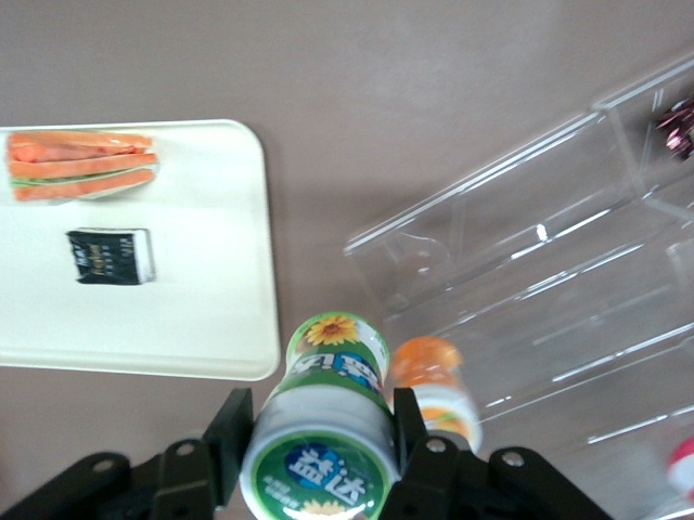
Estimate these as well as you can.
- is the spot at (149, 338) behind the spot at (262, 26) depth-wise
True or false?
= True
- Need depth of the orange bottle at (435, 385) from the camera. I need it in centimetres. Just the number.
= 25.5
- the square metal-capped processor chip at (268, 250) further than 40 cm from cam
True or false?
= Not visible
